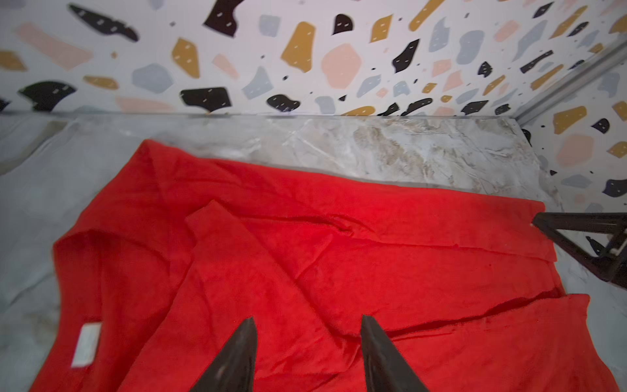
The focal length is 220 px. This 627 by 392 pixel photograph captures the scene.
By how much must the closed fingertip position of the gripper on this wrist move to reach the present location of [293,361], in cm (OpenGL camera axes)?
(-1.4, -8.3, -10.5)

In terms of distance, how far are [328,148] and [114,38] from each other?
0.790 feet

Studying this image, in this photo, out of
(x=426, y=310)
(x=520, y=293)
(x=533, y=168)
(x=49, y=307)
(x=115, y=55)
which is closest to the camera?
(x=49, y=307)

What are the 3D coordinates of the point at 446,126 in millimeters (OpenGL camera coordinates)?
(253, 133, -408)

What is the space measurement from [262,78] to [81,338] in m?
0.289

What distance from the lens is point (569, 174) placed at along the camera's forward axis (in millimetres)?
455

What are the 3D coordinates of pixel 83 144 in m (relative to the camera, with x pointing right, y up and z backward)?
(-0.229, 0.055, -0.222)

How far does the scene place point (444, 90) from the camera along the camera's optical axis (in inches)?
15.40

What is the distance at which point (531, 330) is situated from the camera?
29.2 centimetres

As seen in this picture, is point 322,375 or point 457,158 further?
point 457,158

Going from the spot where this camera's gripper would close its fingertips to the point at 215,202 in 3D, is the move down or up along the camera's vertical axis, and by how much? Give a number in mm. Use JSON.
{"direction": "up", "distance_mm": 51}

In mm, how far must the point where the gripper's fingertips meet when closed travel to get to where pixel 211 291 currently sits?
136

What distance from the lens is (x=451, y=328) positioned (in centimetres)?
25.9

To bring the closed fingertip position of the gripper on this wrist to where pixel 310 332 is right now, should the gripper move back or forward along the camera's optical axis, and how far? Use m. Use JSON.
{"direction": "forward", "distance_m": 0.119}

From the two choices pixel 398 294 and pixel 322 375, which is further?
pixel 398 294

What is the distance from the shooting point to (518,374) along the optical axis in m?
0.264

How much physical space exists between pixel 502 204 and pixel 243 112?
0.434 meters

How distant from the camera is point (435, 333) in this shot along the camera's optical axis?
25.0 centimetres

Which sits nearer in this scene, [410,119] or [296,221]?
[296,221]

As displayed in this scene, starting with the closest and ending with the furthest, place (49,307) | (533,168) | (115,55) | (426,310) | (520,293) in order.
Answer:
(49,307) → (115,55) → (426,310) → (520,293) → (533,168)

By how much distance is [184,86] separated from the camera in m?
0.255

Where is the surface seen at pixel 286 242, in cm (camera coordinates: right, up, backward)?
(-2.6, -4.0, -23.5)

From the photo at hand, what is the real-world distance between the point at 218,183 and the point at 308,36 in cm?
18.4

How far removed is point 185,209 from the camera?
223mm

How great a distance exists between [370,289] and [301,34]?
0.907ft

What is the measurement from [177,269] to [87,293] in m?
0.064

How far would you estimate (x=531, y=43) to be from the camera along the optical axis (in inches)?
13.81
